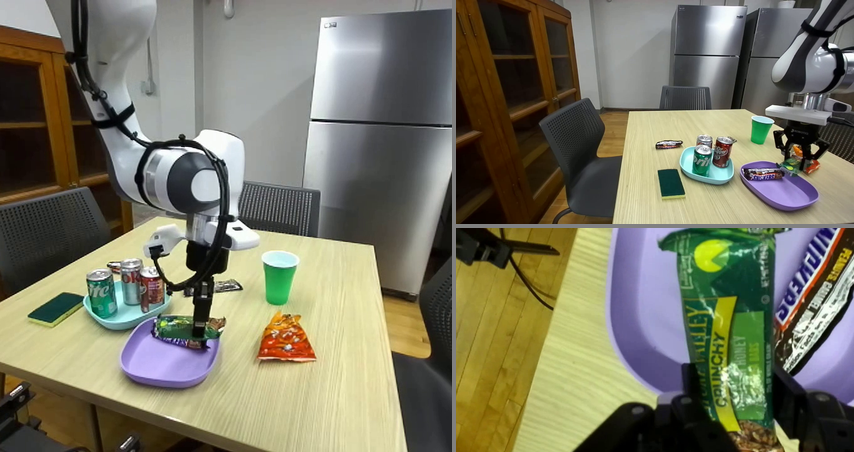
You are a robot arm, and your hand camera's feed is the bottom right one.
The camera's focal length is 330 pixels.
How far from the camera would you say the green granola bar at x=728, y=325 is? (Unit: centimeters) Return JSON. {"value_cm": 13.7}
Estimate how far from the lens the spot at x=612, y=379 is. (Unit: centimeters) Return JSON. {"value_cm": 25.7}
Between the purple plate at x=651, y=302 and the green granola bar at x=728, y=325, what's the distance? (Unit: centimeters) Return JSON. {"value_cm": 10.9}
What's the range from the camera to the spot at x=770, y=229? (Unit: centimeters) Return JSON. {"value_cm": 12.6}
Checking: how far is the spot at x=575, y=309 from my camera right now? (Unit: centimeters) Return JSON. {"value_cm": 25.1}
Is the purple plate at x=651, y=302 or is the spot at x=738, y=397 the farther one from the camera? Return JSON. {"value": "purple plate at x=651, y=302"}
